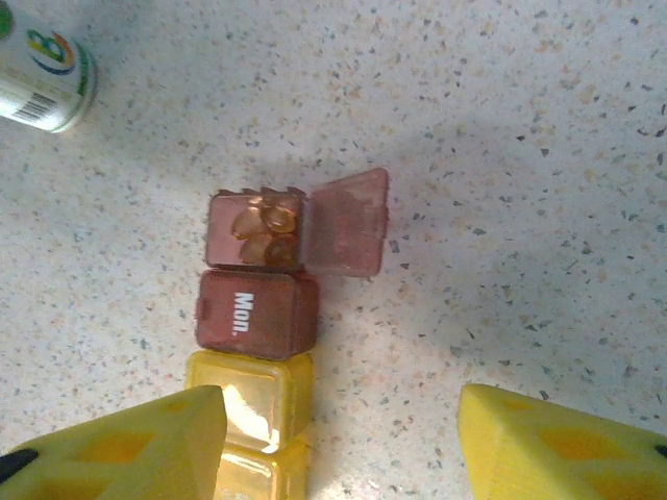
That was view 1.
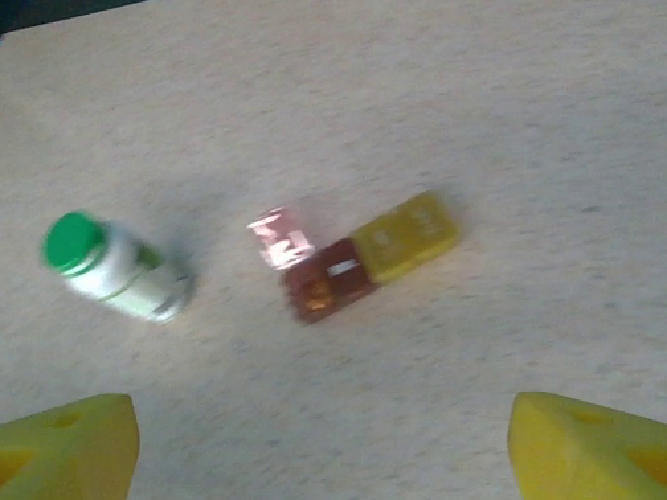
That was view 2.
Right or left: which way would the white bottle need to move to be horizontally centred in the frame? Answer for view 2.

Right.

